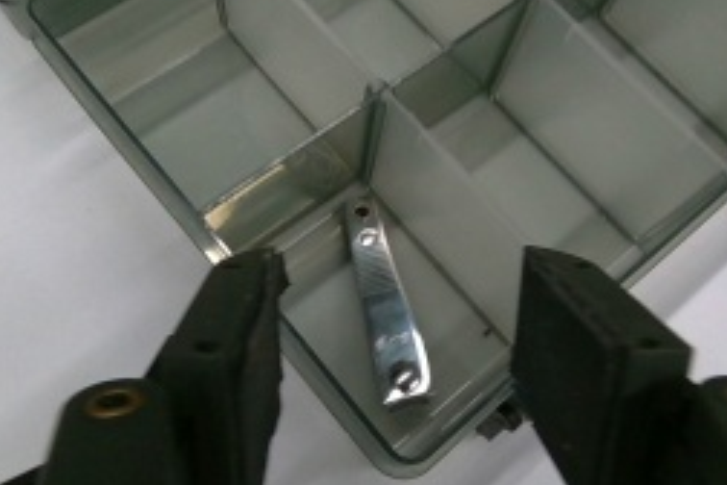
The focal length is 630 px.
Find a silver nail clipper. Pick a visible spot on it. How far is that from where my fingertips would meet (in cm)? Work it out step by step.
Where the fingertips would meet: pixel (416, 311), depth ≈ 11.2 cm
Silver nail clipper: pixel (396, 347), depth ≈ 15.3 cm
Forward = object depth − fingertip depth = 15.3 − 11.2 = 4.1 cm
Right of the fingertips ≈ -0.1 cm
Down from the fingertips ≈ 1.0 cm
Distance = √(forward² + right² + down²) = √(4.1² + (-0.1)² + 1.0²) = 4.2 cm
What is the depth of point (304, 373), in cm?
12.2
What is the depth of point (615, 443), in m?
0.075
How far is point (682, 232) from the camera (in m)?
0.131
